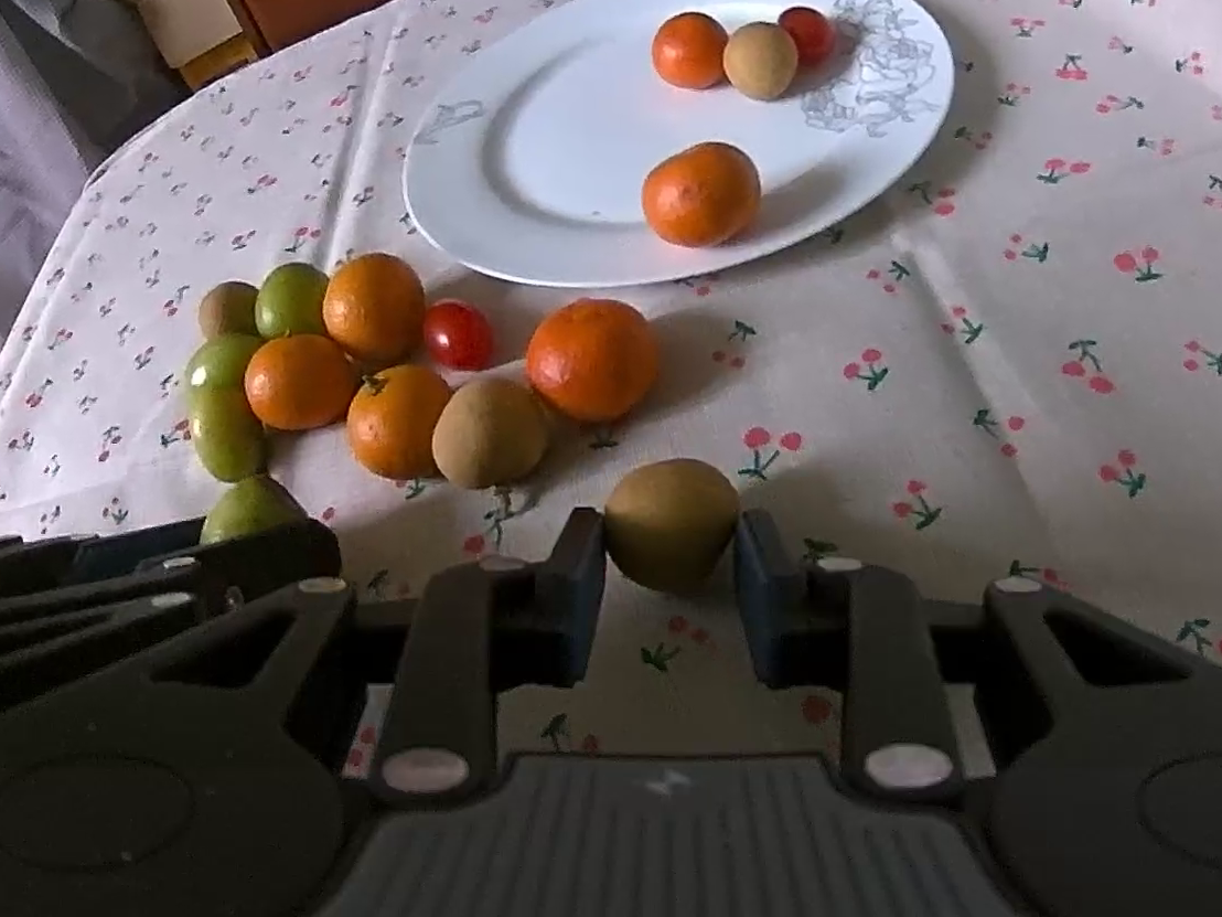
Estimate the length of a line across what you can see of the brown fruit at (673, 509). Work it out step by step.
True size ≈ 2.5 cm
Edge pixels: (637, 582), (699, 460)
Apparent size = √((699 - 637)² + (582 - 460)²) = 137 px
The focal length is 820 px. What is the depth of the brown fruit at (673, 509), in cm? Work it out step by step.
Depth = focal length × true size / apparent size = 820 × 2.5 / 137 = 15.0 cm
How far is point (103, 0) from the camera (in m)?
0.529
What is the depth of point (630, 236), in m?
0.244
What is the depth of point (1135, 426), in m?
0.166
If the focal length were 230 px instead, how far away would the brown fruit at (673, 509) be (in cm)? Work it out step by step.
Depth = focal length × true size / apparent size = 230 × 2.5 / 137 = 4.2 cm
